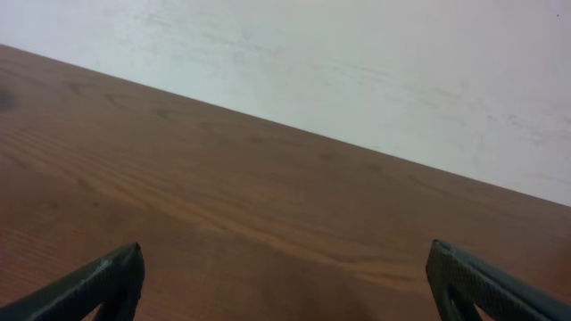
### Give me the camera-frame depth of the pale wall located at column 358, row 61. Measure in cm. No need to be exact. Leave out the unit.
53

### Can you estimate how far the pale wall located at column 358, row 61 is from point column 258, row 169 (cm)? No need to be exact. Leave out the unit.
27

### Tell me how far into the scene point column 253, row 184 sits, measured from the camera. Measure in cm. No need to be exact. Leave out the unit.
42

